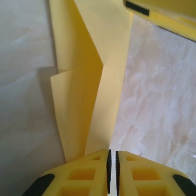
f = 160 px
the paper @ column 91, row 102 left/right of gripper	Left.
